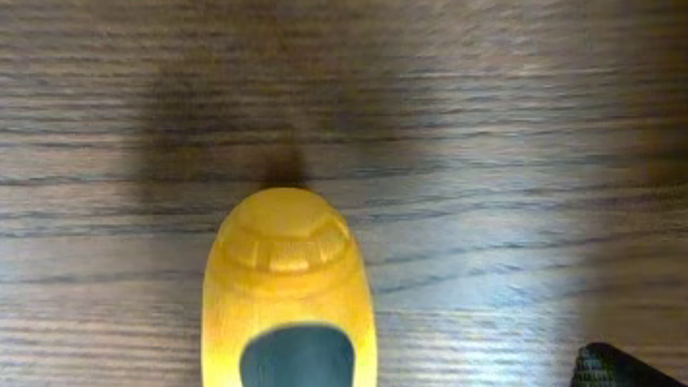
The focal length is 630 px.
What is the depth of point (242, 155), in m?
0.117
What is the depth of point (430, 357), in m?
0.132
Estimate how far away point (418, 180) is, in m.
0.119
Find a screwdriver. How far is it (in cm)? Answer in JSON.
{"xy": [290, 351], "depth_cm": 9.5}
